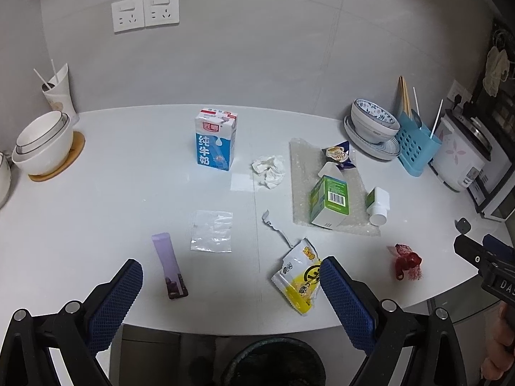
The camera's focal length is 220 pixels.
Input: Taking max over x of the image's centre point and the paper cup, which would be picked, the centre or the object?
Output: the centre
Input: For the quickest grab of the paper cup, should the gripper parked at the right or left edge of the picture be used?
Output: left
